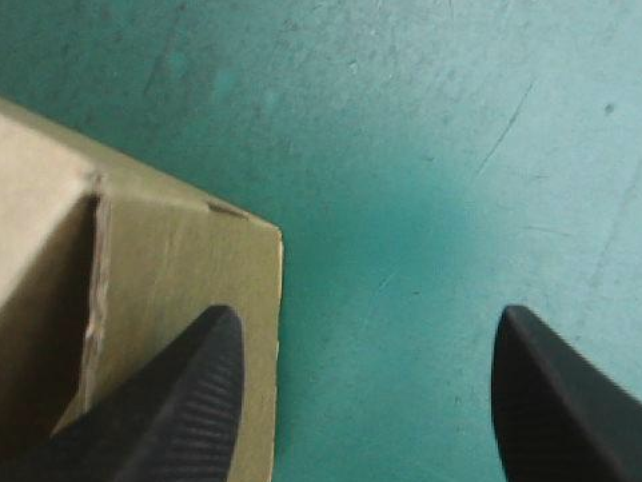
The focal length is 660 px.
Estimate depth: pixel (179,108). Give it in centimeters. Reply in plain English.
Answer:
It's about 27.3 centimetres away.
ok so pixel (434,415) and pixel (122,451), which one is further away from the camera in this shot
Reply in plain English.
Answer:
Pixel (434,415) is the farther one.
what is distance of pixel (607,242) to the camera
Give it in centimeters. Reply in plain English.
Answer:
It's 25.9 centimetres away.
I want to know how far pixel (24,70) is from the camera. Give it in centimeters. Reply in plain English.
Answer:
28.0 centimetres.
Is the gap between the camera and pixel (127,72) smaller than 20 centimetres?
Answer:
no
